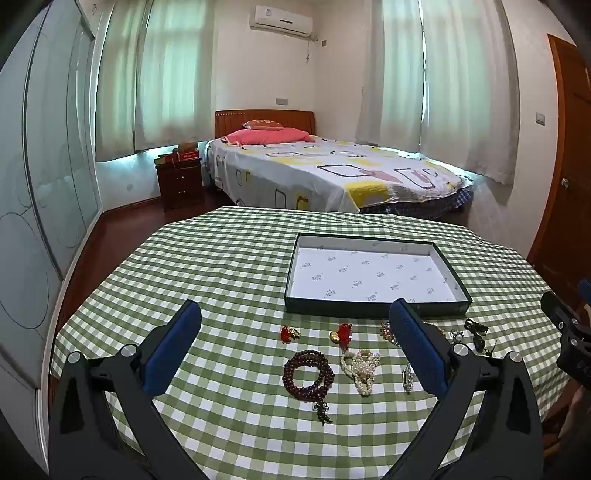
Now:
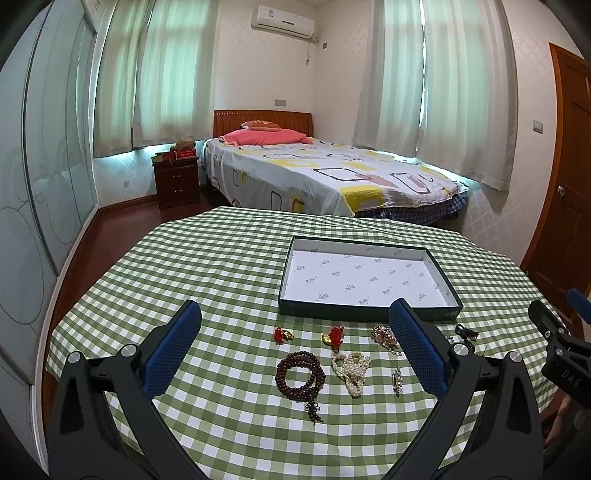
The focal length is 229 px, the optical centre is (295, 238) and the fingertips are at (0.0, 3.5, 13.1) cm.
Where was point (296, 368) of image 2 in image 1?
[304, 368]
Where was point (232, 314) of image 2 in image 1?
[238, 313]
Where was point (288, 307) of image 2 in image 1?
[295, 305]
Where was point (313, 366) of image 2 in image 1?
[321, 365]
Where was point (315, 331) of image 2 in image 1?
[323, 329]
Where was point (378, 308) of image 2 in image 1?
[386, 304]
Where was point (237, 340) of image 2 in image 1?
[243, 339]
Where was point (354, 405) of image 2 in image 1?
[364, 405]
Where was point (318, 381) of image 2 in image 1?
[326, 380]
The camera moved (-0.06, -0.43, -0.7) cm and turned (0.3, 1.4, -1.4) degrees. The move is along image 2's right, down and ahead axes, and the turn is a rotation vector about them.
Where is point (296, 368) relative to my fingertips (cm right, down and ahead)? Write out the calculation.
In image 1: (304, 368)
Lens distortion: too large to triangulate
Depth ≈ 26.3 cm
Right of the camera ≈ 0.1 cm
Down from the camera ≈ 17.0 cm
Offset = (right, down, depth) - fingertips = (0.1, 17.0, 26.3) - (0.0, 3.5, 13.1) = (0.1, 13.5, 13.2) cm
Between the fingers? no
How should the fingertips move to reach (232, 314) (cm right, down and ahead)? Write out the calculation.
In image 1: (238, 313)
Lens distortion: small
With the camera's turn undone = (238, 313) rotated by (-0.3, -1.4, 1.4) degrees = (230, 313)
Shift in x = 230 - 232 = -2 px, too small to triangulate
Depth ≈ 34.3 cm
Right of the camera ≈ -10.2 cm
Down from the camera ≈ 12.2 cm
Offset = (right, down, depth) - fingertips = (-10.2, 12.2, 34.3) - (0.0, 3.5, 13.1) = (-10.2, 8.7, 21.2) cm
Between the fingers? no
